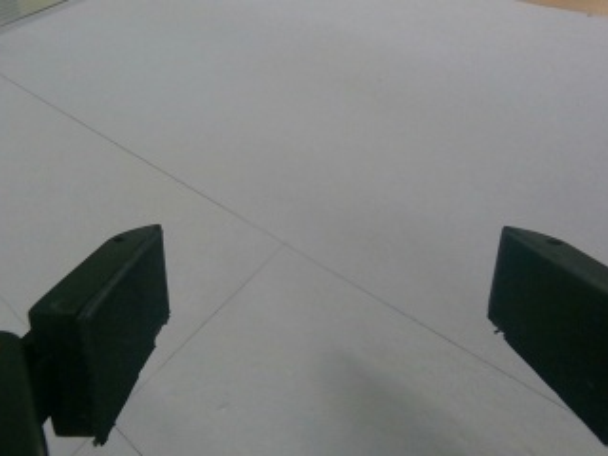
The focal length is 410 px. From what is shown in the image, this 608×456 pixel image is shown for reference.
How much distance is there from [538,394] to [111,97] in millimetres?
279

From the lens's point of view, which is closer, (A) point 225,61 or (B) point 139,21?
(A) point 225,61

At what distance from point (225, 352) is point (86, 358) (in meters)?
0.087

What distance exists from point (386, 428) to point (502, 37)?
282 millimetres

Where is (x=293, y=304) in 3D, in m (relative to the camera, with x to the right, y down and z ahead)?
(-0.004, 0.030, 0.161)

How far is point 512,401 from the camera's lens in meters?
0.135

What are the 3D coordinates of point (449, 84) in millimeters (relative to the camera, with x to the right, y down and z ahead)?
(90, -89, 259)

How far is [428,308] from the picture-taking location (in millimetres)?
158

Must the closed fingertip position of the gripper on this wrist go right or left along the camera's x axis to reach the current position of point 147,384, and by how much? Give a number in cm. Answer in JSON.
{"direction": "left", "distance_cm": 6.0}

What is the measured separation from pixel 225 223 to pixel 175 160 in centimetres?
5.7

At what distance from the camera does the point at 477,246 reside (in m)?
0.177

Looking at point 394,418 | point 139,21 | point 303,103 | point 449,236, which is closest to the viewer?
point 394,418

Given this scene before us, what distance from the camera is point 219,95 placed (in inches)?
10.30

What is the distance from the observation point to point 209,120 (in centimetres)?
24.4

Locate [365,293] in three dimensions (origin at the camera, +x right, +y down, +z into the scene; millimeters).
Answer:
(24, 26, 163)

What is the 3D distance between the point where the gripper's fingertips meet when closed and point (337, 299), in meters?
0.054

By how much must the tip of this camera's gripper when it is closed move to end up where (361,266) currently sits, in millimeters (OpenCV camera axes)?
(19, 10, 59)

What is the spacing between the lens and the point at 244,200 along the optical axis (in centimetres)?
19.9

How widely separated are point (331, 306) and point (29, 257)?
13.7cm

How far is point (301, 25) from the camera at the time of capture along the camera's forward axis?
323mm

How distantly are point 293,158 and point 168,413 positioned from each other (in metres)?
0.134

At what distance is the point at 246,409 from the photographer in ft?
0.445

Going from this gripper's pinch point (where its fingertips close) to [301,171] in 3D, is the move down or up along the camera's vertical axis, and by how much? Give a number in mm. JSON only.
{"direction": "up", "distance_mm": 35}

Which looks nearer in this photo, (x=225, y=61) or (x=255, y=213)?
(x=255, y=213)

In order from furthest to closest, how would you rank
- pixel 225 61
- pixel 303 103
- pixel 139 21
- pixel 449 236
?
1. pixel 139 21
2. pixel 225 61
3. pixel 303 103
4. pixel 449 236

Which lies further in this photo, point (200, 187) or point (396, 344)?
point (200, 187)

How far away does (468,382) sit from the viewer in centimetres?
14.0
